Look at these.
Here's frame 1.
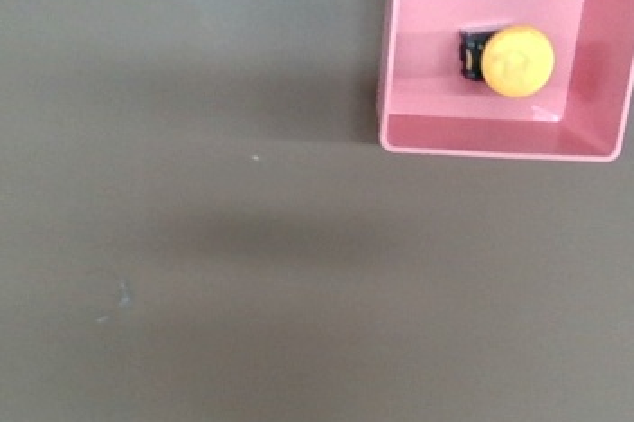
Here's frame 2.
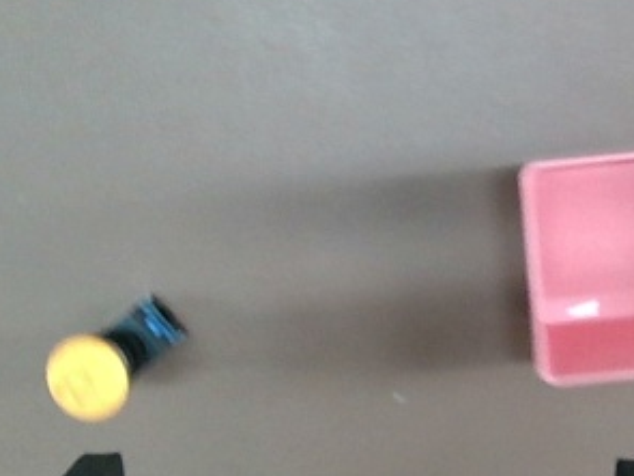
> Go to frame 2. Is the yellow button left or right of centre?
left
